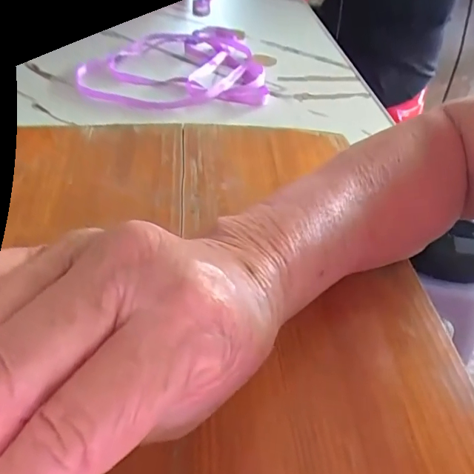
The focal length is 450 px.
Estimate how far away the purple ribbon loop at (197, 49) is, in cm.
55.7
